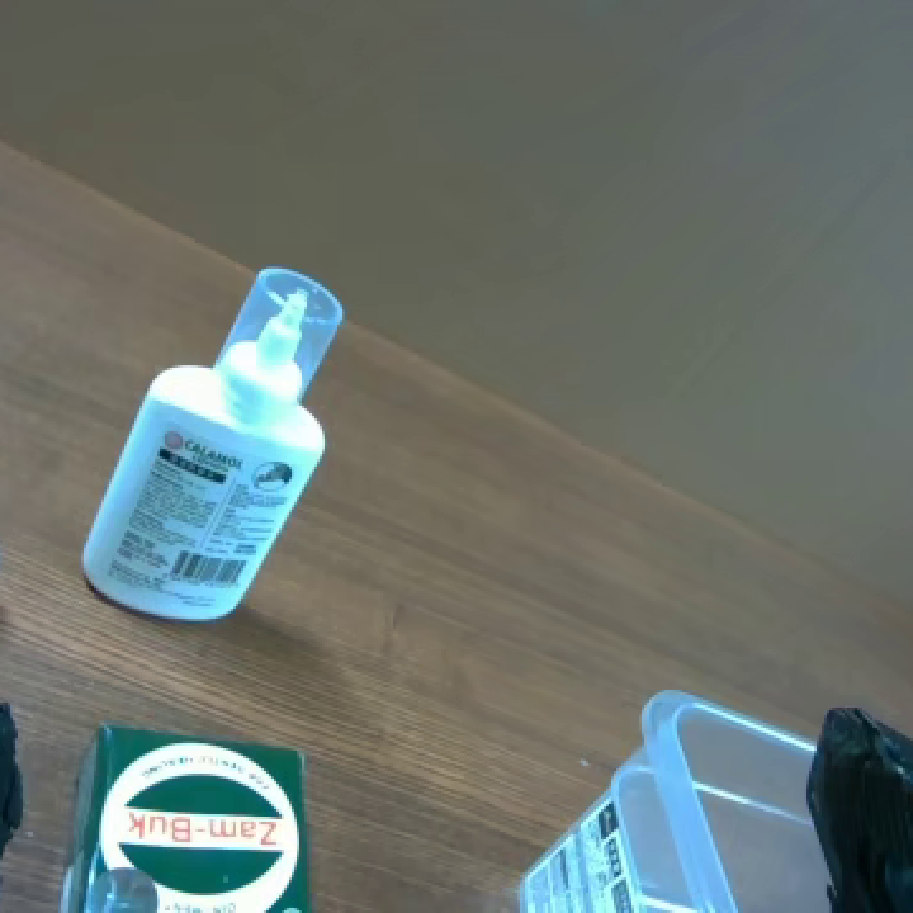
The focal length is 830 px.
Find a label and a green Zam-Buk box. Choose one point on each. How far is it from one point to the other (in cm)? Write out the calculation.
Label: pixel (219, 495), depth ≈ 28.1 cm
Green Zam-Buk box: pixel (191, 802), depth ≈ 23.5 cm
Offset across the image ≈ 8.6 cm
Depth offset = 28.1 - 23.5 = 4.6 cm
Distance = √(offset across the image² + depth offset²) = √(8.6² + 4.6²) = 9.8 cm
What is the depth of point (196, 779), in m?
0.24
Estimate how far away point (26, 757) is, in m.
0.25
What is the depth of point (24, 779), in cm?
24.3
